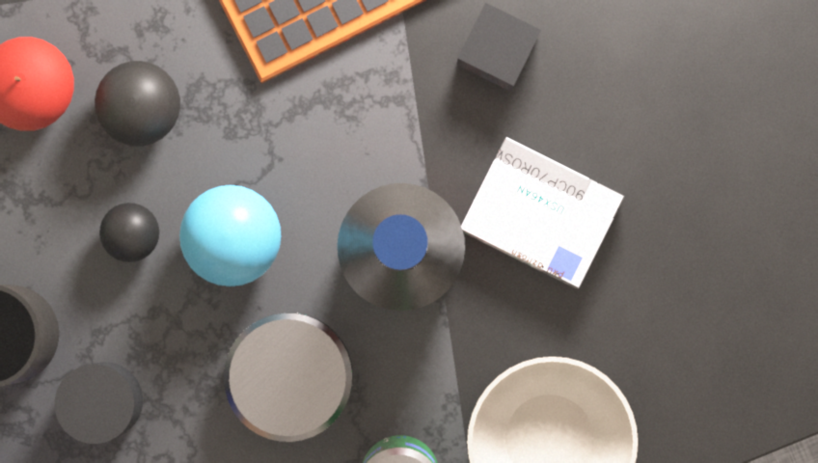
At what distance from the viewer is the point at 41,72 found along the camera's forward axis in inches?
58.49

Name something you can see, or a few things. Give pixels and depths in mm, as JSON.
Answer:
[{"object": "can", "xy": [287, 376], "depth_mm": 1499}]

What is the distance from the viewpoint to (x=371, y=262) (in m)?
1.31

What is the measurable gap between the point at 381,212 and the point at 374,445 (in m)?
0.26

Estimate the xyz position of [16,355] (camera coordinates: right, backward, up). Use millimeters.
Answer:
(-264, -1531, -83)

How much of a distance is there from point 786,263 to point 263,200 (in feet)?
1.17

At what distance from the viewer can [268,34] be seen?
1.53 meters

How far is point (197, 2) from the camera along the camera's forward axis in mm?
1542

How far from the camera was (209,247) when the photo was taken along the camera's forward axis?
1.47 meters

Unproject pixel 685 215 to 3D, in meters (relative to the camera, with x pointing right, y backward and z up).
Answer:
(0.187, -1.539, 0.011)

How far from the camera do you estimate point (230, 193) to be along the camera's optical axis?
1.49 meters

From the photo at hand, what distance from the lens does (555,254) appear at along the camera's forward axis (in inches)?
59.43

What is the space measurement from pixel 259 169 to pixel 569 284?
223 mm

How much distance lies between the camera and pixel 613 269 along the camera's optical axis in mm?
1538

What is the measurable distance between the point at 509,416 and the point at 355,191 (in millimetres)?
184
